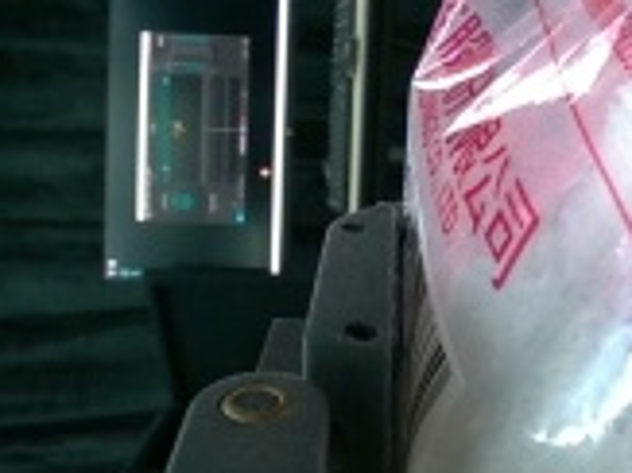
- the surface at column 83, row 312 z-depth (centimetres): 193.9
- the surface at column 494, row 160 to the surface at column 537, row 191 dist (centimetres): 1.1
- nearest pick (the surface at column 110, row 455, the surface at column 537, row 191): surface at column 537, row 191
